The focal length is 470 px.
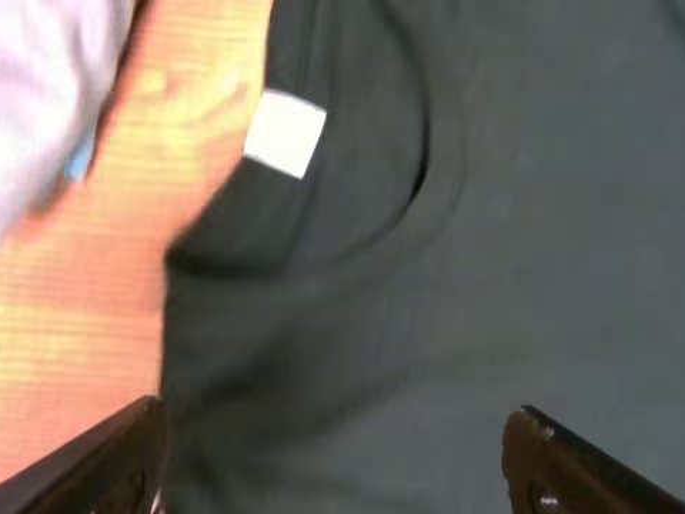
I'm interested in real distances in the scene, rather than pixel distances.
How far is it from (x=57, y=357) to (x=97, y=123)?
0.395ft

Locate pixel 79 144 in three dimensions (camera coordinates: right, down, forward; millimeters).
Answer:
(-114, -48, 199)

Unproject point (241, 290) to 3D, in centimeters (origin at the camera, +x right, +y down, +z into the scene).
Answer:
(-5.2, 1.7, 23.8)

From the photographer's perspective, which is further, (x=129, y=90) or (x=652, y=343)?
(x=652, y=343)

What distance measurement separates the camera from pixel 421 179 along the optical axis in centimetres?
23.9

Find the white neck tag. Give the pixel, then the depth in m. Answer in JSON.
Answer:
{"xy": [286, 134], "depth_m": 0.232}

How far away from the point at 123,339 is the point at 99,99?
117 mm

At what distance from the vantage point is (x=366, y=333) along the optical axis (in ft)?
0.802

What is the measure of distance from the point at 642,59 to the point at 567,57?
0.135 ft

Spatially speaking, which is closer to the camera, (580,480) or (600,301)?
(580,480)

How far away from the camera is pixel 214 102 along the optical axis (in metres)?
0.229

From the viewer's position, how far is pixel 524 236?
0.803ft

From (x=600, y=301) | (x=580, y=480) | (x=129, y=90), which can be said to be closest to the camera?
(x=580, y=480)

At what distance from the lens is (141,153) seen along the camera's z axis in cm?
22.9

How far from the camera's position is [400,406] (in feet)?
0.816

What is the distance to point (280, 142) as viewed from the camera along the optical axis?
0.232m

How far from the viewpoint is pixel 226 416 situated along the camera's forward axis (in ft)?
0.796

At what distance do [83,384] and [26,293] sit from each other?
0.179ft
